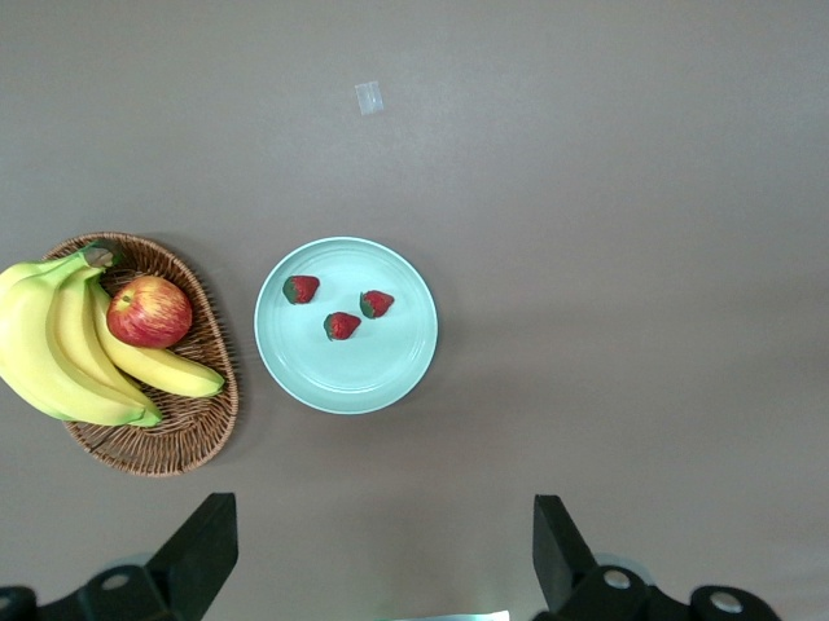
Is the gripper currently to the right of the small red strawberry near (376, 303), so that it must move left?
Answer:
Yes.
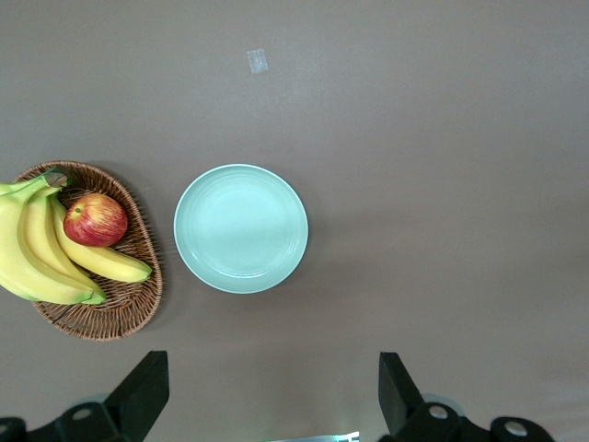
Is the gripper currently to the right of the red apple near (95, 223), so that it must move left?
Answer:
Yes.
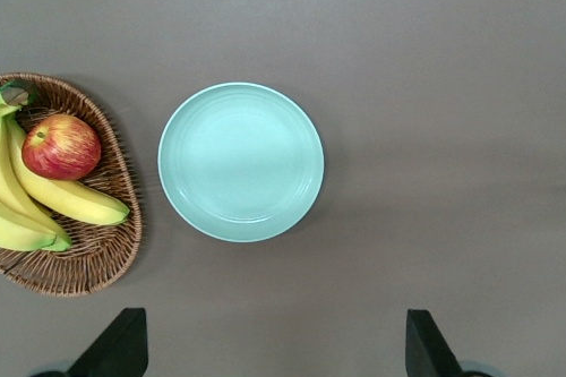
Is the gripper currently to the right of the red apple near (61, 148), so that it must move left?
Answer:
Yes.
